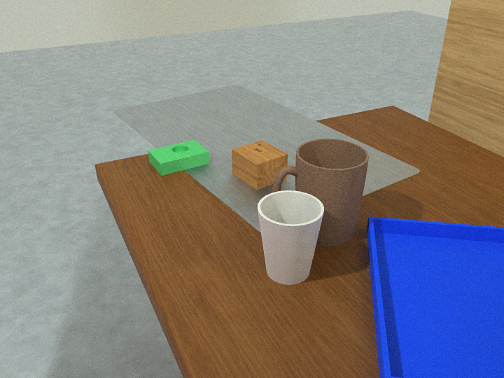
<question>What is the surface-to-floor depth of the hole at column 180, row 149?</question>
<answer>0.9 centimeters.</answer>
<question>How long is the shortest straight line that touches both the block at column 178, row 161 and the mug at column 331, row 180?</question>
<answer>20.6 centimeters.</answer>
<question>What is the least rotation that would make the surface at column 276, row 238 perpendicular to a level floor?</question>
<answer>7°.</answer>
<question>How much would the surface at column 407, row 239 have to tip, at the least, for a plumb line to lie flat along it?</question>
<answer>90°.</answer>
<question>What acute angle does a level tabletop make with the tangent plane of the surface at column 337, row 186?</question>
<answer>89°.</answer>
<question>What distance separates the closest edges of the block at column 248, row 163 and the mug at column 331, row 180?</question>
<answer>9.1 centimeters.</answer>
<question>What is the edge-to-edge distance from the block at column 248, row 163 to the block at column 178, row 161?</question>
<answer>5.1 centimeters.</answer>
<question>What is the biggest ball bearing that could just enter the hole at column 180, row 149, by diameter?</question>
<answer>2.7 centimeters.</answer>
